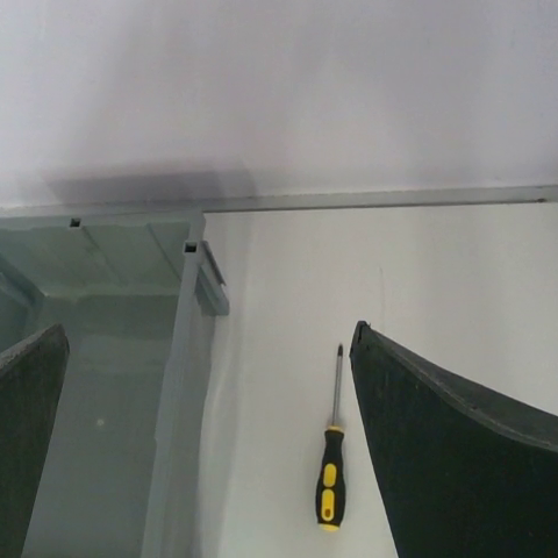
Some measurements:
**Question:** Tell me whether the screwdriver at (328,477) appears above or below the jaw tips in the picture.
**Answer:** below

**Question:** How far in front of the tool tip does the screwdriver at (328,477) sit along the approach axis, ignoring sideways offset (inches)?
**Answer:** 3.3 inches

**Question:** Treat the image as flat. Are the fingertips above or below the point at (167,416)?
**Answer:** above

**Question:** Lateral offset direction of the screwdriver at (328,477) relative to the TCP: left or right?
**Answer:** right

